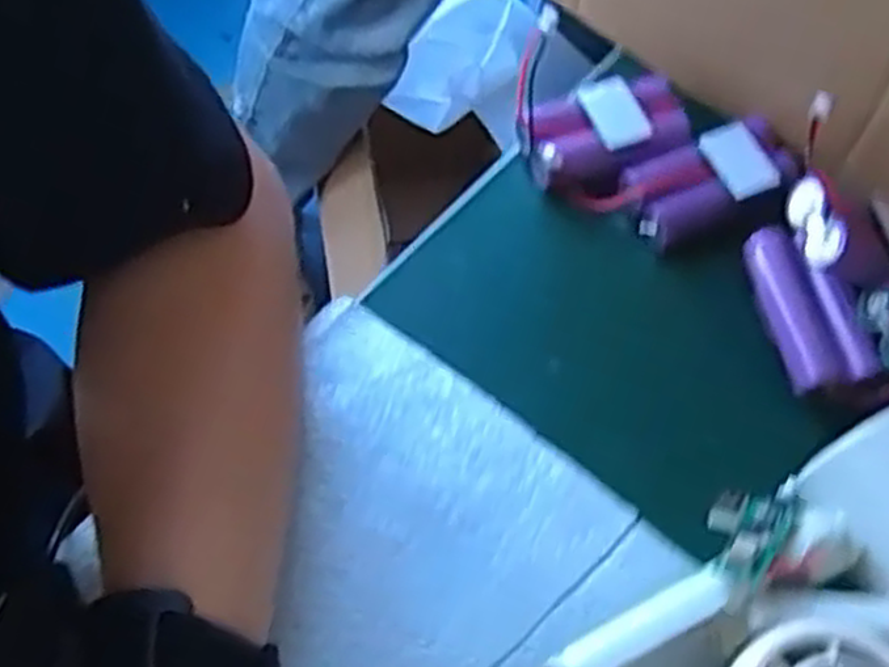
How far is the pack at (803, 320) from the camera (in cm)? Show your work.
Edges: (769, 227), (841, 389)
Real size: about 6.8 cm
Size in pixels = sqrt((841 - 769)^2 + (389 - 227)^2) = 177 px
Focal length: about 980 px
Distance from the camera = focal length * real size / size in pixels = 980 * 6.8 / 177 = 37.6 cm
